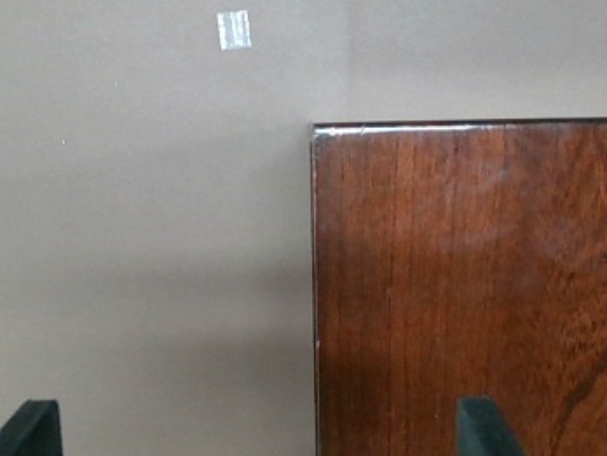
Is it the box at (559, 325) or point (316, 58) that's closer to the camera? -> the box at (559, 325)
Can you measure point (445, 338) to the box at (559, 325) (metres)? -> 0.058 metres
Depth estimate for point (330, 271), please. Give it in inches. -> 13.7 inches
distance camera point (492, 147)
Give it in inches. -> 13.3 inches
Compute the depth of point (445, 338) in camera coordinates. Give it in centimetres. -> 35.3 centimetres
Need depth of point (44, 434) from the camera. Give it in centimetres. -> 14.6 centimetres
